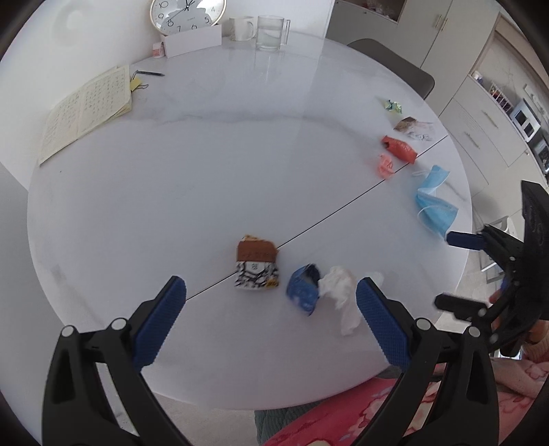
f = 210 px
Edge to edge, how wide is the blue scrap near (303, 287)? (Unit: m) Round it. Use a full sentence. Answer: The span of the blue scrap near (303, 287) from edge to edge is 0.03 meters.
How much distance lies between the crumpled tissue near (341, 293) and the blue scrap near (303, 287), point to point? (Unit: m) Round it. Use a full sentence. Answer: The crumpled tissue near (341, 293) and the blue scrap near (303, 287) sit about 0.04 meters from each other.
